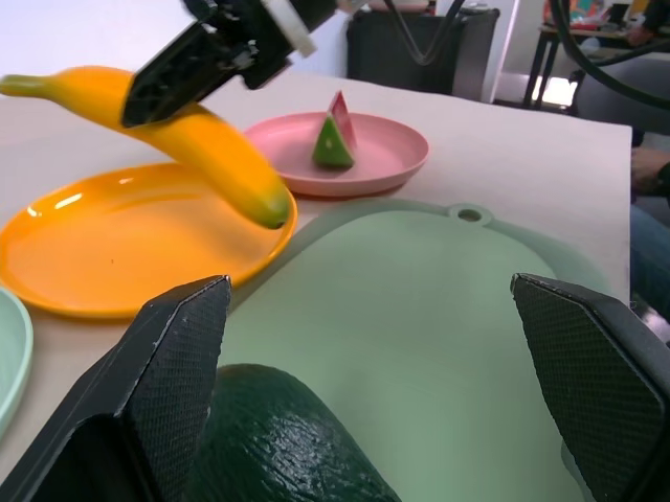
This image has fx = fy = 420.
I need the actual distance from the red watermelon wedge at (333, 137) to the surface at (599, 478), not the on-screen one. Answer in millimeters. Roughly 359 millimeters.
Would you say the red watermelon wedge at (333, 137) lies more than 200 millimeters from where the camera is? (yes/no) Yes.
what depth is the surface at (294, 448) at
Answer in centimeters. The camera is 11.4 centimeters from the surface at (294, 448).
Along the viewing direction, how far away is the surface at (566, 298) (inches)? Depth: 3.1 inches.
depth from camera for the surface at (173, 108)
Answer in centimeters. Its depth is about 23.0 centimeters.
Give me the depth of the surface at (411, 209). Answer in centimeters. Depth: 34.8 centimeters.
